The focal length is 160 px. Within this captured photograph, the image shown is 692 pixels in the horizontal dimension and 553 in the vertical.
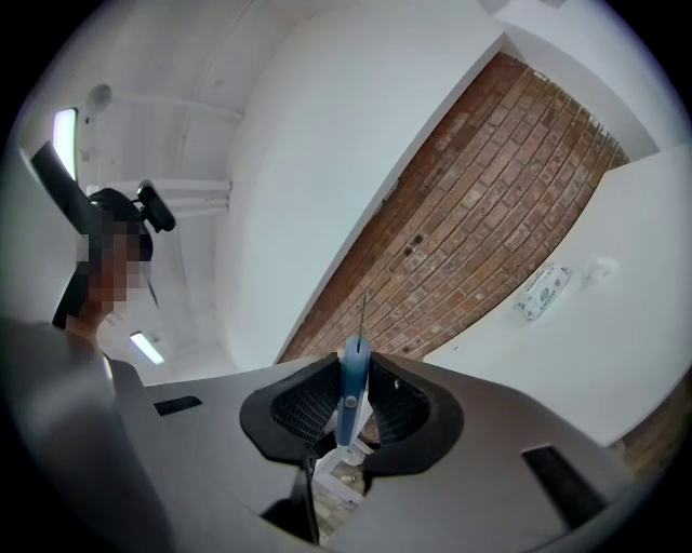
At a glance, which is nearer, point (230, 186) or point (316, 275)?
point (316, 275)

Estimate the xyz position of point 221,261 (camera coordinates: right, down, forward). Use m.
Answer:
(-1.620, -0.158, 1.709)

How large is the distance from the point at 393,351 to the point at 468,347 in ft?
1.421

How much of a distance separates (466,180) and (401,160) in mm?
261

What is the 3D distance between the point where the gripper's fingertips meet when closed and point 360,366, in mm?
17

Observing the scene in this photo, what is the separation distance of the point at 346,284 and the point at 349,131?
74.5 centimetres

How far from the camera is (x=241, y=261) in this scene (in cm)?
133.2

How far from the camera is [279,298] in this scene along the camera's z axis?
1.076 m

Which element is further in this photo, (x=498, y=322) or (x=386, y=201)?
(x=386, y=201)

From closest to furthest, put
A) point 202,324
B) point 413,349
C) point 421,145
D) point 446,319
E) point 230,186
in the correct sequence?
point 421,145, point 446,319, point 413,349, point 230,186, point 202,324

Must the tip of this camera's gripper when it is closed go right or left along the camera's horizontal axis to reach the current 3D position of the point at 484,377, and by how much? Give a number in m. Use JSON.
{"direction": "right", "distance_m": 0.360}

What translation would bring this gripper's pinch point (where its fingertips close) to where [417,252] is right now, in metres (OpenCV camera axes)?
(0.290, -0.149, 0.556)

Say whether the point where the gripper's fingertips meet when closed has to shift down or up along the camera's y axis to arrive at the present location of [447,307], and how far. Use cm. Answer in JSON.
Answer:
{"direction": "down", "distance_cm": 8.9}

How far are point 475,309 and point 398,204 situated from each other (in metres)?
0.551

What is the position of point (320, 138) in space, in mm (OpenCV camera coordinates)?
(-145, -640, 630)

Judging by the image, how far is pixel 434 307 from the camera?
67.2cm

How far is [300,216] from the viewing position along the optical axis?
0.802m

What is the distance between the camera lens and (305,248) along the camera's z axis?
82.8 centimetres

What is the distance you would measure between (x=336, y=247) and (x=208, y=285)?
2.621 meters

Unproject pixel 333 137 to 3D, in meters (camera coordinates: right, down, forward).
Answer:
(-0.079, -0.607, 0.595)

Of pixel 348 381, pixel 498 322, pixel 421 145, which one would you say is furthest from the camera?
pixel 421 145

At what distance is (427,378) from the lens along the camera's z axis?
0.073 meters

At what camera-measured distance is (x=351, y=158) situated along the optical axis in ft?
1.896

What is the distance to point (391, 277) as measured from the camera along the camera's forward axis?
0.752 m

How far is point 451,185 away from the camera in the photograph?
52.6 cm

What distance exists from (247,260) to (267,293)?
0.379 meters

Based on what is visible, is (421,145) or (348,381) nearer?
(348,381)
